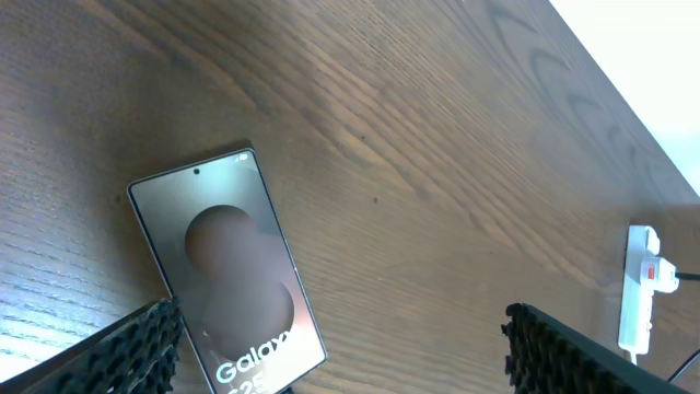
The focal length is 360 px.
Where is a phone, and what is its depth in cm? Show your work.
Pixel: (202, 204)
Edge pixels: (177, 297), (291, 255)
Size in the image = √((291 - 177)² + (297 - 255)²) = 121 px
True size ≈ 7.4 cm
Depth = focal length × true size / size in the image = 360 × 7.4 / 121 = 22.0 cm
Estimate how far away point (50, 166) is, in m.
0.185
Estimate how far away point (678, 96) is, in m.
0.593
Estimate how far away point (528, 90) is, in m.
0.448
